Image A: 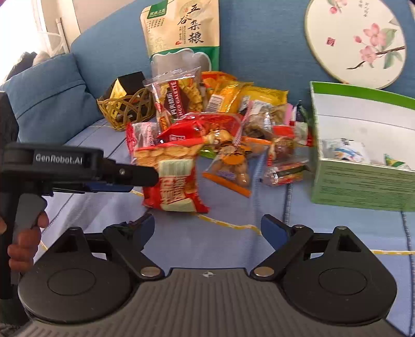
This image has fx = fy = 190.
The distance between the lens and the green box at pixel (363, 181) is 5.6 inches.
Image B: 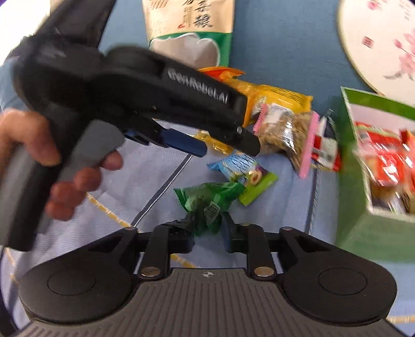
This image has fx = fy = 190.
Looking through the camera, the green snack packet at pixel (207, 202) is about 5.3 inches away.
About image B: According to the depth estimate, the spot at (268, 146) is 8.0 inches from the camera.
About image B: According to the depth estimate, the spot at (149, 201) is 7.9 inches from the camera.
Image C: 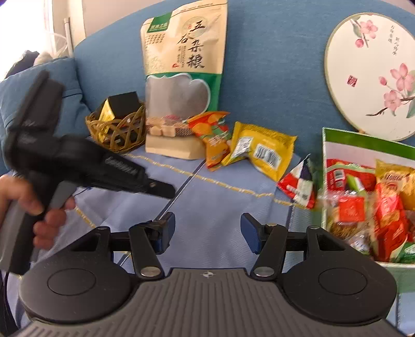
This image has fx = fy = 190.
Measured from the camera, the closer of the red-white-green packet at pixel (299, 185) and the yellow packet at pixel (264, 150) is the red-white-green packet.
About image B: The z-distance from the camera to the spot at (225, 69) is 9.7 inches.
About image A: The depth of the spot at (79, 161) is 4.0 inches.
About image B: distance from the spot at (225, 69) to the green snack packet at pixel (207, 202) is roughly 7.9 inches
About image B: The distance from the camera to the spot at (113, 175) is 9.4 inches.
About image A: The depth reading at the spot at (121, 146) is 14.0 inches.
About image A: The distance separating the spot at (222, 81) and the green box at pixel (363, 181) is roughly 10.7 inches.
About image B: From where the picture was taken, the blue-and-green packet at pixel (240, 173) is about 7.3 inches away.
